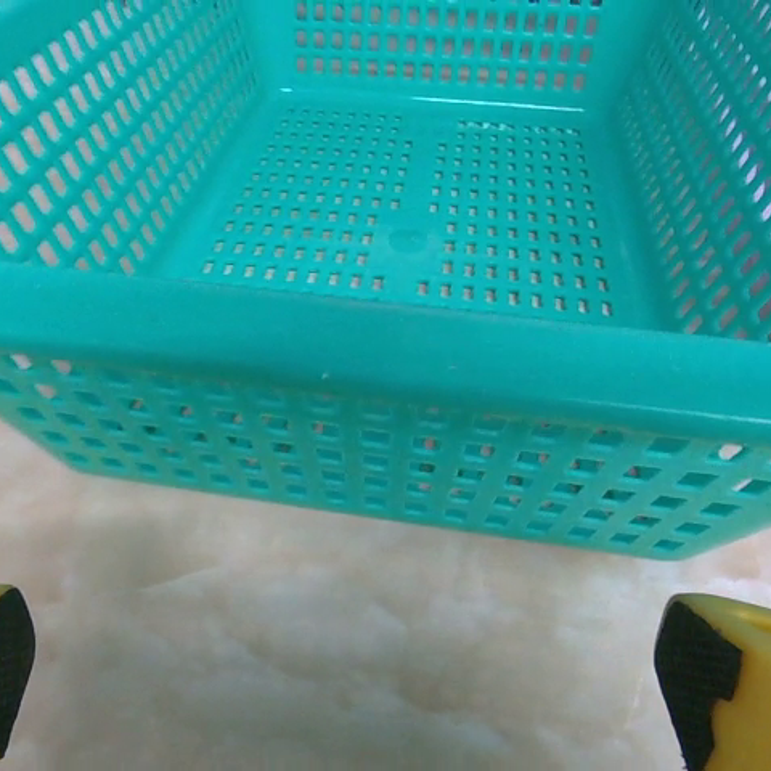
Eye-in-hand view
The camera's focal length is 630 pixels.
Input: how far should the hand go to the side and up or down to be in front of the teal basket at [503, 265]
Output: right 0.067 m, then up 0.003 m
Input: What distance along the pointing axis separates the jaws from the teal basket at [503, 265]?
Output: ~0.191 m
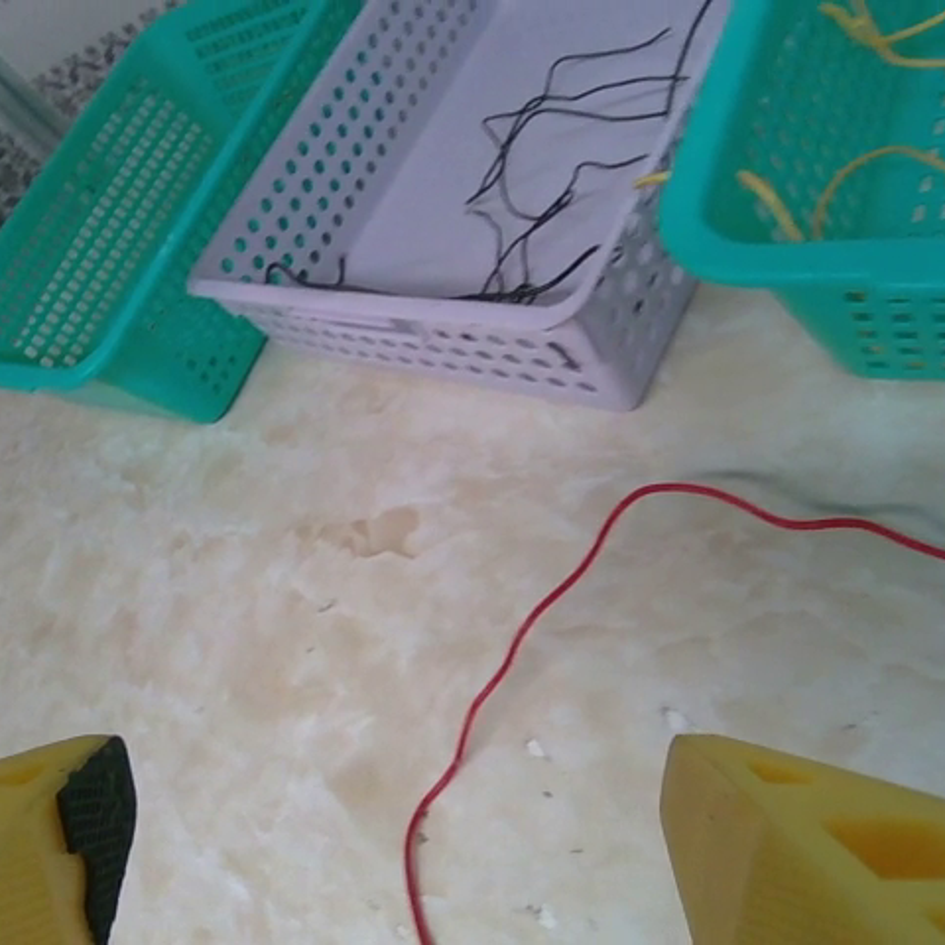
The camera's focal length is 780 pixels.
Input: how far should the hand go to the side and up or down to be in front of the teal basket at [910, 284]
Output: right 0.123 m, then up 0.035 m
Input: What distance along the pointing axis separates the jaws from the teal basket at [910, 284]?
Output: ~0.114 m
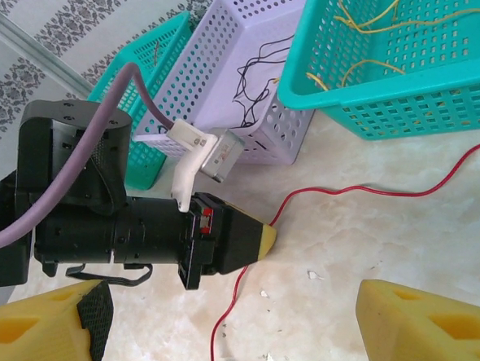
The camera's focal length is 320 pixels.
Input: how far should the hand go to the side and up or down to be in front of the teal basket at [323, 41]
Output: right 0.090 m, then up 0.054 m
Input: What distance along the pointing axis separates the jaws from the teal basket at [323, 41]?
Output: ~0.268 m
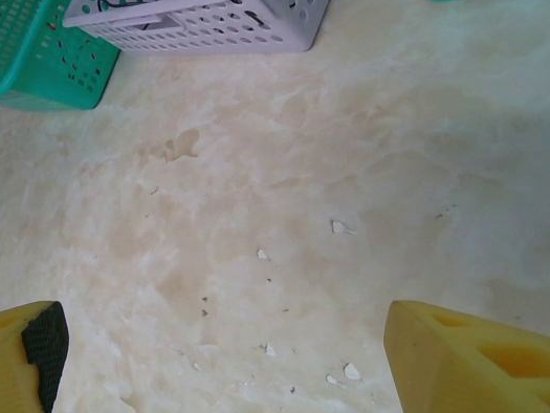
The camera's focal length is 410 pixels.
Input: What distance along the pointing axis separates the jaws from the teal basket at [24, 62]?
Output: ~0.303 m
